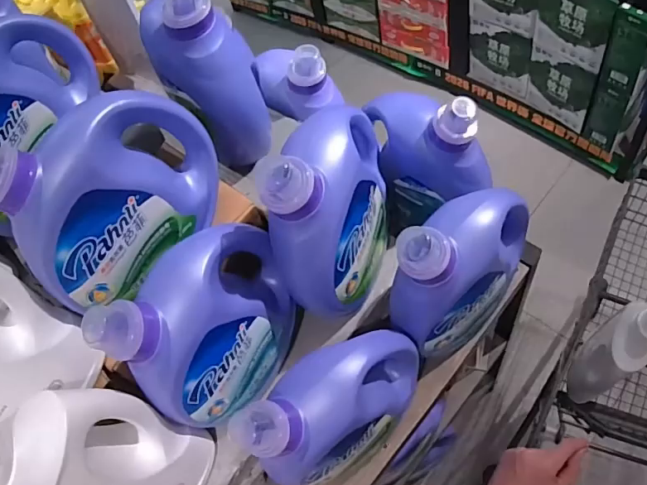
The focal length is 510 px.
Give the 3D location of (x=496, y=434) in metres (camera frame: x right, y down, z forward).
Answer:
(0.524, 0.593, 1.428)

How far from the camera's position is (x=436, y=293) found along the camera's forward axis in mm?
563

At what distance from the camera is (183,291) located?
494 millimetres

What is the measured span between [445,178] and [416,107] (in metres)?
0.10

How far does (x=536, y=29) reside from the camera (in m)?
1.59

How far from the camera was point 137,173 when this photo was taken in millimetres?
483

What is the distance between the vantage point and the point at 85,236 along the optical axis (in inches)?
18.19

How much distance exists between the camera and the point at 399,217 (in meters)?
0.80

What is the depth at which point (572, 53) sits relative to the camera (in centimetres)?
152.5

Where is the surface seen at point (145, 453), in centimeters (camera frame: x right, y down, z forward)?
(-20.6, 21.9, 50.5)

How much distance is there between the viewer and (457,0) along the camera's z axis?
1.77 metres

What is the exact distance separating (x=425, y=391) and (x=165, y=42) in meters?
0.58

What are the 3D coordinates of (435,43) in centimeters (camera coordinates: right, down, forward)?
(42.9, -85.7, 201.5)

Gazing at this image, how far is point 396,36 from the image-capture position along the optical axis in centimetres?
218.8
